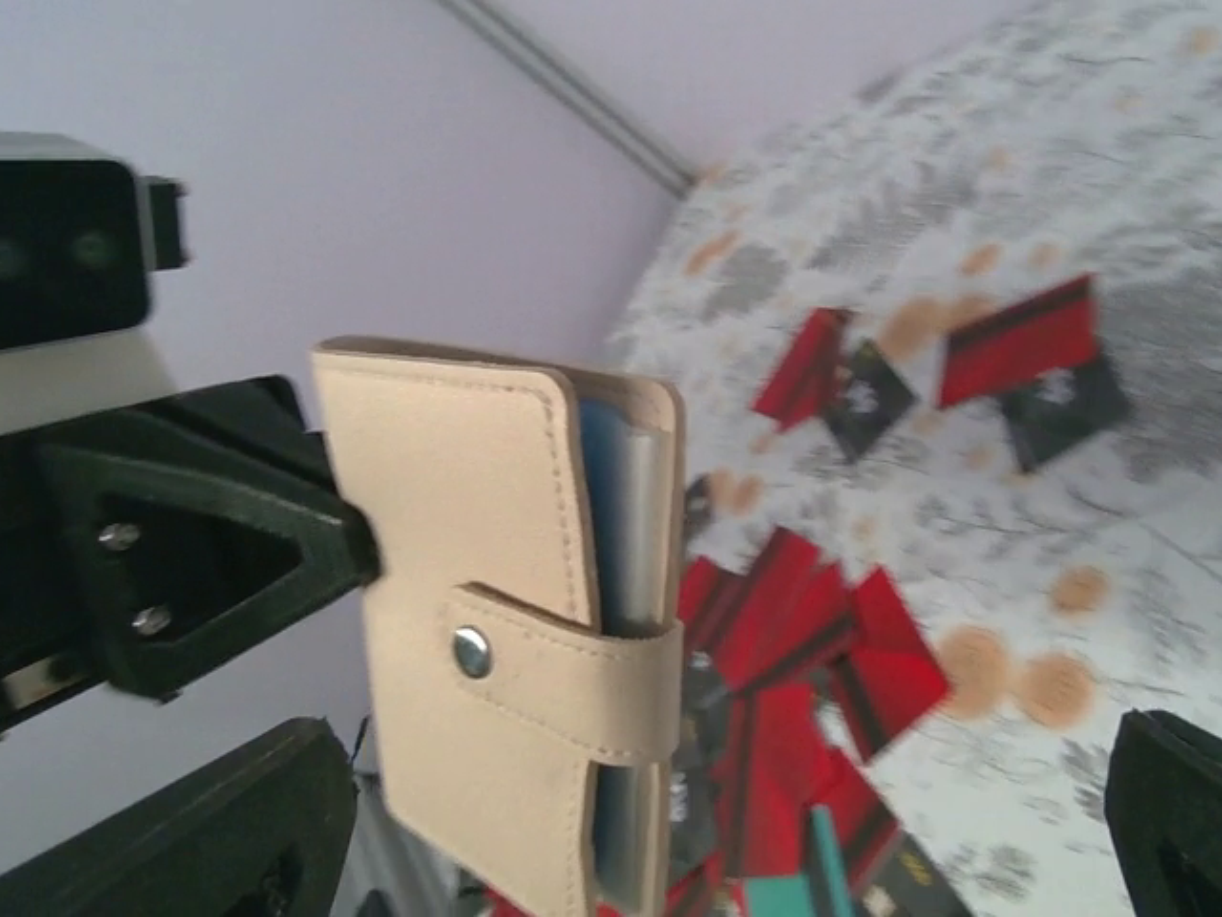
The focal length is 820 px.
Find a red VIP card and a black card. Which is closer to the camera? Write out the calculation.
Red VIP card: at (1035, 339), depth ~ 39.6 cm
Black card: at (1070, 405), depth ~ 35.9 cm
Compare the depths: 35.9 < 39.6
Closer: black card
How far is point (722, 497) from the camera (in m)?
0.544
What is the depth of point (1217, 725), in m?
0.253
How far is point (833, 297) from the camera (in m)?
0.563
